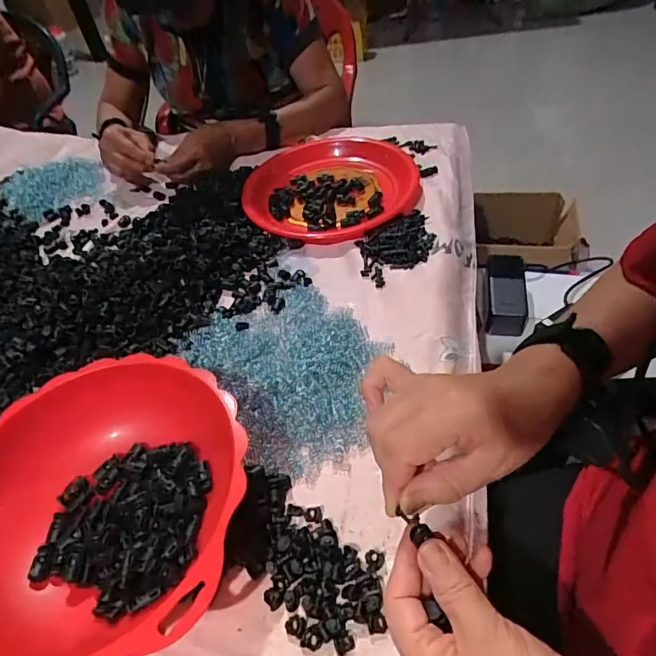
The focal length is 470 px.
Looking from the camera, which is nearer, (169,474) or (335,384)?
(169,474)

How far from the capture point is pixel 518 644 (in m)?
0.234

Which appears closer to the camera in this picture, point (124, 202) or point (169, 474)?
point (169, 474)

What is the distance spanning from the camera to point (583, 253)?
1.097 m

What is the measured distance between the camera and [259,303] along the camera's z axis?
578 mm

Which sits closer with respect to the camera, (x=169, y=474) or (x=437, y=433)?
(x=437, y=433)

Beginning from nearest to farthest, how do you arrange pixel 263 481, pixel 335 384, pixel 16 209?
pixel 263 481
pixel 335 384
pixel 16 209

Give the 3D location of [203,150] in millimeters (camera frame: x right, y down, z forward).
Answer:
(-205, -292, 777)

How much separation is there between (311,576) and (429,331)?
0.880 feet

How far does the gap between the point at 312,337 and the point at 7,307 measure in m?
0.401

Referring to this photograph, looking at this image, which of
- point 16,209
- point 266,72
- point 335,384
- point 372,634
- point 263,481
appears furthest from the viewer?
point 266,72

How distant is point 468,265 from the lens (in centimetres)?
61.1

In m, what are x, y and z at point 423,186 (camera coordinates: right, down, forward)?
(0.145, -0.214, 0.711)

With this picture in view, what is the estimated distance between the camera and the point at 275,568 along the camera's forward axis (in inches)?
14.17

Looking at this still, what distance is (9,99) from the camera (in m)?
1.115

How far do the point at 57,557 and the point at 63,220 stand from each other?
586mm

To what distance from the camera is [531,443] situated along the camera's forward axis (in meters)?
0.290

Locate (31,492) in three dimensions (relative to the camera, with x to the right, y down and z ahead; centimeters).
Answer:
(-25.8, 14.3, 41.1)

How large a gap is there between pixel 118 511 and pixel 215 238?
376 mm

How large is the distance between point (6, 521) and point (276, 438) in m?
0.233

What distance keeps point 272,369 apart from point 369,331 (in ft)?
0.382

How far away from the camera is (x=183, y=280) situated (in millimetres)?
579

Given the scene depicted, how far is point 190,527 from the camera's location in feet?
1.241
